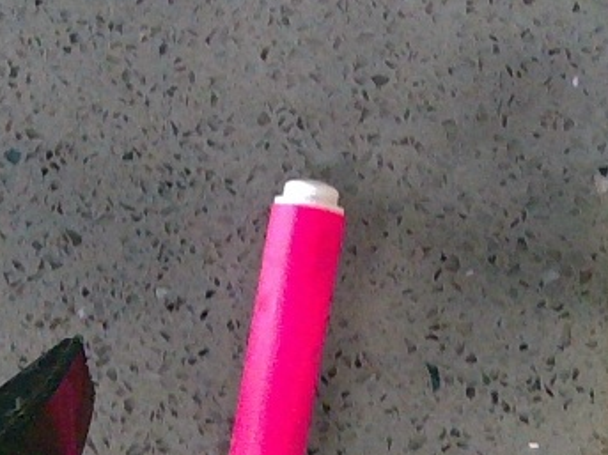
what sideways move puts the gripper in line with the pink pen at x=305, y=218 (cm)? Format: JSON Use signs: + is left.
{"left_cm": 0.9}
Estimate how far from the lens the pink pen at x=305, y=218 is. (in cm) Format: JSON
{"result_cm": 14.5}
